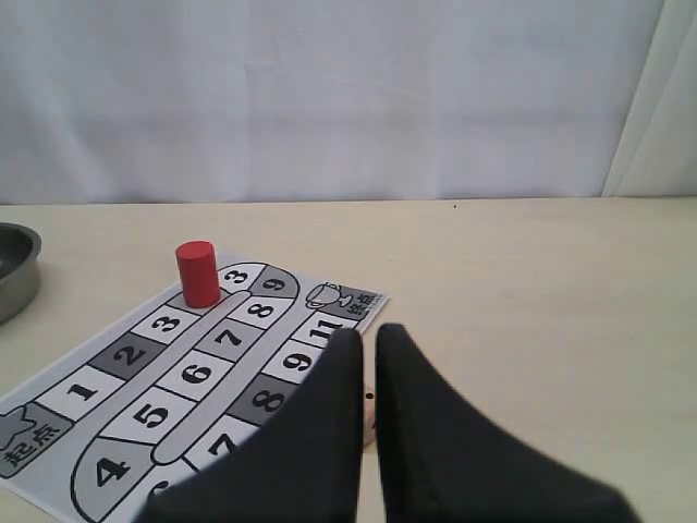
Guess how far the spot at (508, 271) is from the lens. In cm, please.
55.6

How far from the spot at (508, 271) is the spot at (76, 493) in cm?
41.9

Say the depth of the spot at (90, 435). In cm, please.
37.3

